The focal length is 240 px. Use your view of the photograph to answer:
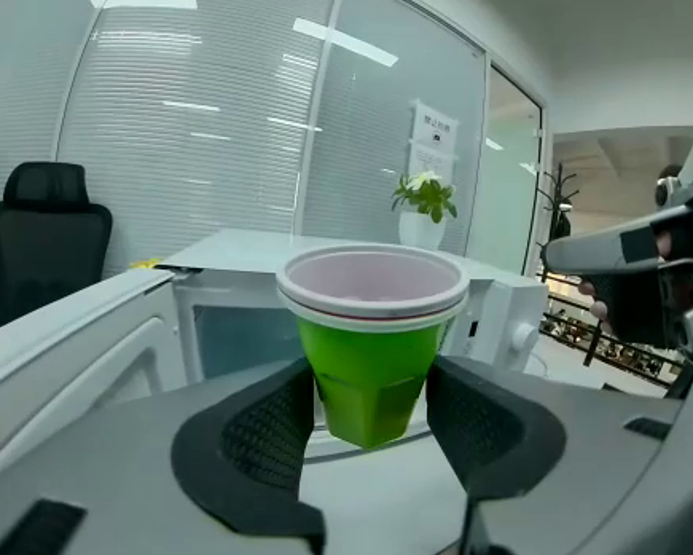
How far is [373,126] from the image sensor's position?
3.344 ft

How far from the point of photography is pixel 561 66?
1261 millimetres

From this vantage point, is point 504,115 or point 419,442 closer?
point 419,442

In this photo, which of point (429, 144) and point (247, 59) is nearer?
point (247, 59)

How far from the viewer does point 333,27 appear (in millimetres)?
783

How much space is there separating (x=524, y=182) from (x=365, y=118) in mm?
1550

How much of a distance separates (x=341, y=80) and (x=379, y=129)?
11.93 inches

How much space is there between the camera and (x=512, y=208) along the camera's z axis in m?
1.613

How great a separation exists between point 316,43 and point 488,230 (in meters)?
1.607

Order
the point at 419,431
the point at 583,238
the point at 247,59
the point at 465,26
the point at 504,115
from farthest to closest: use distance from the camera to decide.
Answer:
the point at 504,115
the point at 465,26
the point at 247,59
the point at 419,431
the point at 583,238

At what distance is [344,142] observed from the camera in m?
0.999

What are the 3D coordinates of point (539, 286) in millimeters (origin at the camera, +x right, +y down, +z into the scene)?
(257, 20, 269)

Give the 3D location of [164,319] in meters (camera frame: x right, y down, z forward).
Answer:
(-0.135, 0.035, 0.161)

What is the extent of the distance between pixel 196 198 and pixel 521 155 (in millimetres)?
2259

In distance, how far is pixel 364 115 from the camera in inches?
38.80

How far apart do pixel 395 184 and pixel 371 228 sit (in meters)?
0.266

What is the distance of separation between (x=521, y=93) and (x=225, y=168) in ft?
7.513

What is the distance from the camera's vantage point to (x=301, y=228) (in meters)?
1.058

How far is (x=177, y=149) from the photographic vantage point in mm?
774

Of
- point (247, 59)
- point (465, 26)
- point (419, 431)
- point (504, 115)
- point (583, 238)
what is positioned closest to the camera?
point (583, 238)

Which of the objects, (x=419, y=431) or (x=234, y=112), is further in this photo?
(x=234, y=112)

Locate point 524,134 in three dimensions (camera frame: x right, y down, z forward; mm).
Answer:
(1500, -1163, 1481)

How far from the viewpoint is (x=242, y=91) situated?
78.0 cm
